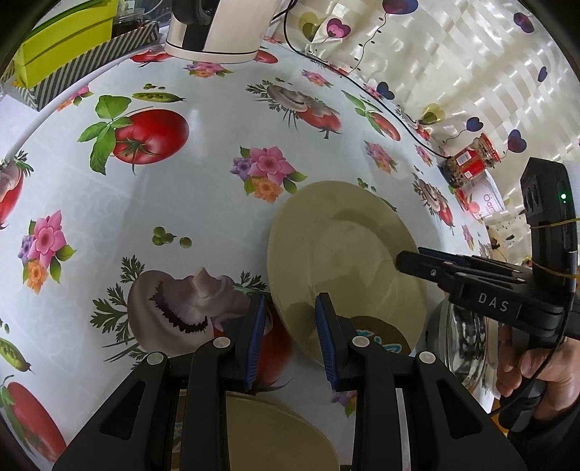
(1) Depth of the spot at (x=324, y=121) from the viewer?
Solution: 23.3 centimeters, roughly.
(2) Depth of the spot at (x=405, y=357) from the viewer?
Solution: 7.0 centimeters, roughly.
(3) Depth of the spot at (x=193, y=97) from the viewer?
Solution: 16.8 centimeters, roughly.
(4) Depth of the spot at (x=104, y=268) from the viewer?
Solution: 9.7 centimeters, roughly.
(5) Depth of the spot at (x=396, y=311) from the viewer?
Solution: 15.6 centimeters, roughly.
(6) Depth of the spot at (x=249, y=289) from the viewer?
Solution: 13.1 centimeters, roughly.
